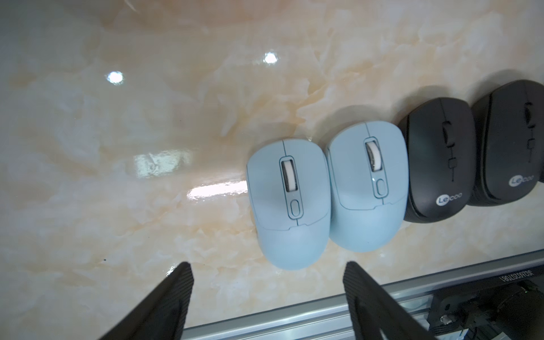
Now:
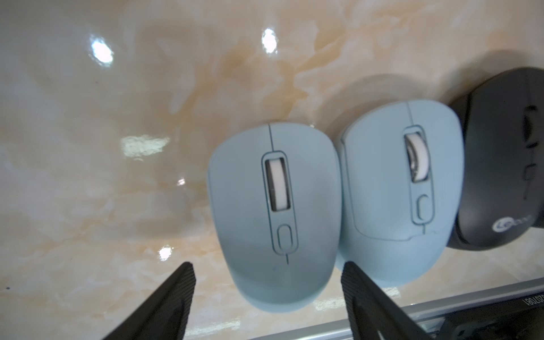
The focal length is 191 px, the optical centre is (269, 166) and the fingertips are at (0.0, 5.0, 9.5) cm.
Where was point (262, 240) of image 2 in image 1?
[281, 209]
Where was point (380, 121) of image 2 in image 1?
[350, 135]
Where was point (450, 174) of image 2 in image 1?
[398, 166]
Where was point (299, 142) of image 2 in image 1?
[301, 150]
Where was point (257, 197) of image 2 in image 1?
[277, 184]
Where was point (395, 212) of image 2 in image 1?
[363, 191]
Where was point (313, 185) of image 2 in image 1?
[312, 176]
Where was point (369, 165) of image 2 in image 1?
[345, 162]
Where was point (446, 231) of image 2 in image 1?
[400, 204]
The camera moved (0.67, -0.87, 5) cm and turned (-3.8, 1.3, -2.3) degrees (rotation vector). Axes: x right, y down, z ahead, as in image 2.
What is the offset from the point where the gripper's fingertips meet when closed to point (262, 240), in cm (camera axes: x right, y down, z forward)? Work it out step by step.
In image 1: (281, 209)
Lens distortion: small
Without the rotation = (281, 209) rotated by (3.8, -1.3, 2.3) degrees = (275, 196)
Parallax in y = 196 - 240 = -44 px
Pixels from centre = 196 - 166 = 30 px
Depth = (focal length · move down - pixels from centre · move ahead) / parallax = (191 · (-0.87) - 30 · 5) / (-44) = (-166.17 - 150) / (-44) = -316.17 / (-44) = 7.2 cm
Right of the camera ≈ -0.3 cm
Down from the camera ≈ 2.6 cm
Offset = (right, down, depth) - fingertips = (-0.3, 2.6, 7.2) - (0.0, 5.0, 9.5) = (-0.3, -2.4, -2.3) cm
Between the fingers? no
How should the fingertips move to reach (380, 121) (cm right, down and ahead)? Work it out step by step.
In image 1: (350, 135)
Lens distortion: small
Without the rotation = (350, 135) rotated by (3.8, -1.3, 2.3) degrees = (347, 125)
Parallax in x = 347 - 380 = -33 px
Pixels from centre = 347 - 269 = 78 px
Depth = (focal length · move right - pixels from centre · move ahead) / parallax = (191 · 0.67 - 78 · 5) / (-33) = (127.97 - 390) / (-33) = -262.03 / (-33) = 7.9 cm
Right of the camera = (x - centre x) · depth / focal length = (380 - 269) · 7.9 / 191 = 4.6 cm
Down from the camera = (y - centre y) · depth / focal length = (121 - 166) · 7.9 / 191 = -1.9 cm
Offset = (right, down, depth) - fingertips = (4.6, -1.9, 7.9) - (0.0, 5.0, 9.5) = (4.6, -6.9, -1.6) cm
Between the fingers? no
